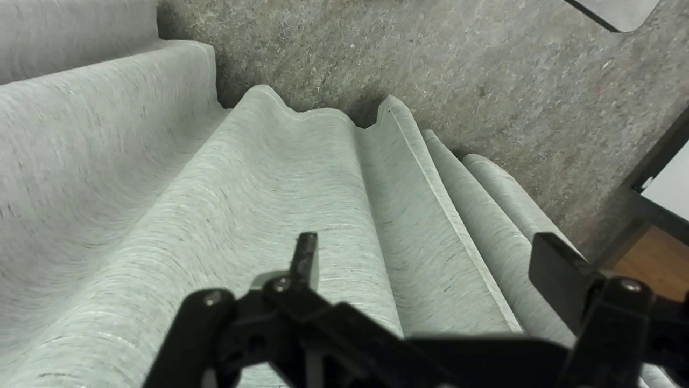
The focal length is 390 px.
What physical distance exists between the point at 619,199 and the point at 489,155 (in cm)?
62.3

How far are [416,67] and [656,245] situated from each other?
1225 mm

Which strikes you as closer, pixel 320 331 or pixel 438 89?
pixel 320 331

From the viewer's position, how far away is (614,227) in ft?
5.627

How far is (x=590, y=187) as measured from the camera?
1621 millimetres

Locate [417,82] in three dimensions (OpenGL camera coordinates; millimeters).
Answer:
(257, 398, -1397)

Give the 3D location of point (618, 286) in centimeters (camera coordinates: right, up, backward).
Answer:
(7.8, -2.7, -11.4)

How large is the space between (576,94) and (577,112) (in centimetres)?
7.1

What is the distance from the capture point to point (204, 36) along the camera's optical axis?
129.7 centimetres

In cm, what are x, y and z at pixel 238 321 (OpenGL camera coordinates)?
(-3.0, -3.5, -10.9)

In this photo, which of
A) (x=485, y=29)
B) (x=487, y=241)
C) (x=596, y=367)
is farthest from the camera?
(x=485, y=29)

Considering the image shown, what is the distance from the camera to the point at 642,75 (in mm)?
1424

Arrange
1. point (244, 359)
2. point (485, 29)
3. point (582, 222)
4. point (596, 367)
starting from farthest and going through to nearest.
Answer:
point (582, 222), point (485, 29), point (244, 359), point (596, 367)

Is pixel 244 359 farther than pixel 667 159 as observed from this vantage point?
No

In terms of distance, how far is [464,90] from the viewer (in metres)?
1.419

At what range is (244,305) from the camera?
0.375ft

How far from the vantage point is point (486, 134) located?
1.497 m

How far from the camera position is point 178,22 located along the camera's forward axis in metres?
1.276

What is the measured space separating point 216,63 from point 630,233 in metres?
1.813

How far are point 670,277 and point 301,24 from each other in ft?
5.467

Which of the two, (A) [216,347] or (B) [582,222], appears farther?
(B) [582,222]

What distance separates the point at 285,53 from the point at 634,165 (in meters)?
1.430

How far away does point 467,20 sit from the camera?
1319 mm
